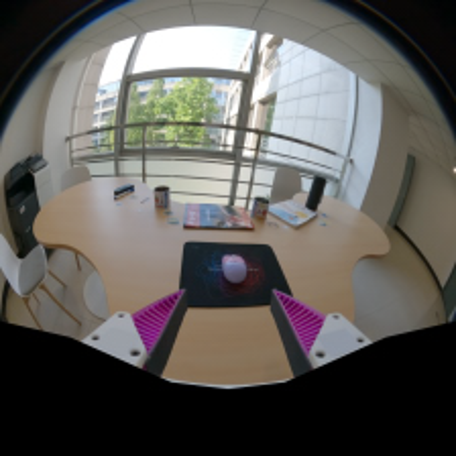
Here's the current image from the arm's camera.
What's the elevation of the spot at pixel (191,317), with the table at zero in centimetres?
0.0
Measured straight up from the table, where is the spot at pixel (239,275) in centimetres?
3.0
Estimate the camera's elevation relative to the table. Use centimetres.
36.4
